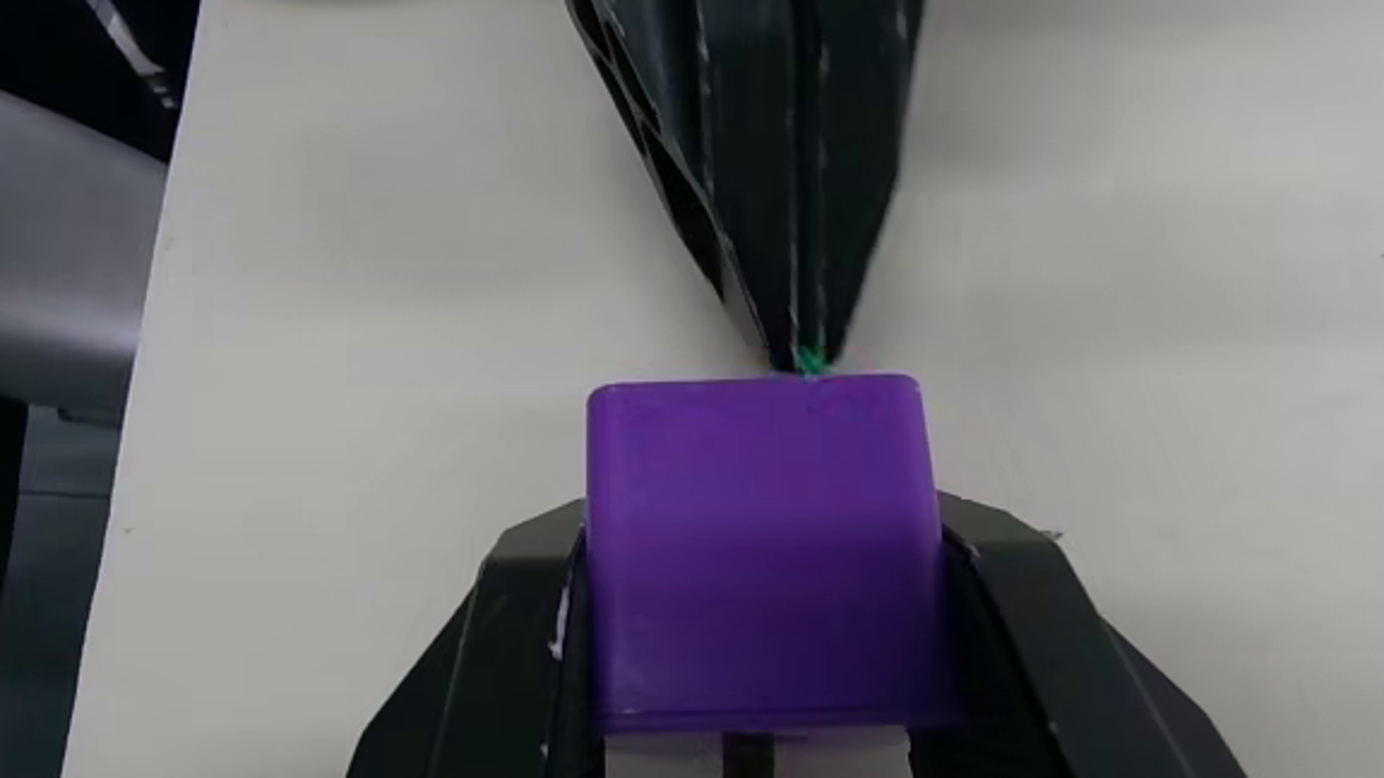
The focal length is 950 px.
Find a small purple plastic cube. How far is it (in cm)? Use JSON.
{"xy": [760, 553], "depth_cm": 7.6}
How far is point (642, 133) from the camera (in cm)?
9.2
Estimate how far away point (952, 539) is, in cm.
7.8
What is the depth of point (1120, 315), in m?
0.112
